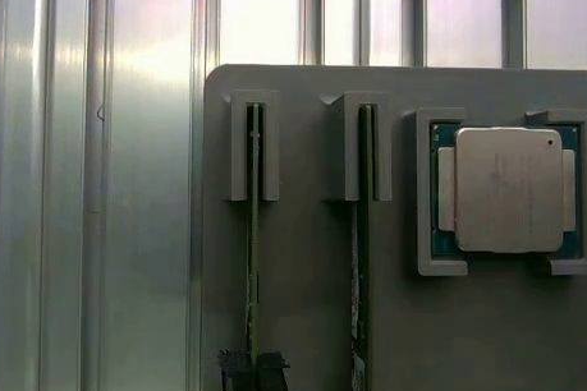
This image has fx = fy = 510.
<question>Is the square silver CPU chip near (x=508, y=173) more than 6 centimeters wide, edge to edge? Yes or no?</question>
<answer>no</answer>
